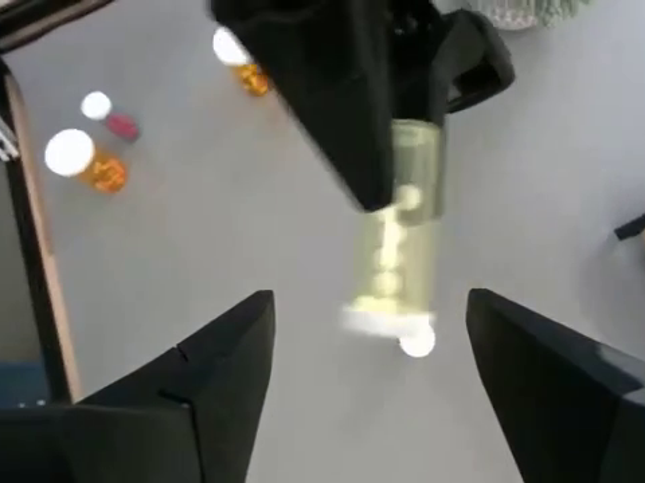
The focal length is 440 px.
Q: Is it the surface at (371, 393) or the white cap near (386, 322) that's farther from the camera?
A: the surface at (371, 393)
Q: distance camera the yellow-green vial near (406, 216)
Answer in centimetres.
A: 12.3 centimetres
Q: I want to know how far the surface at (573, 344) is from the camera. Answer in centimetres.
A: 7.2 centimetres
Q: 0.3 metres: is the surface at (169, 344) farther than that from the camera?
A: yep
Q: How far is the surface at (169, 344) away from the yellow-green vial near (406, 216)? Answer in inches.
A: 14.1 inches
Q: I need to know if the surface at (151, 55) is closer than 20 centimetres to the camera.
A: nope
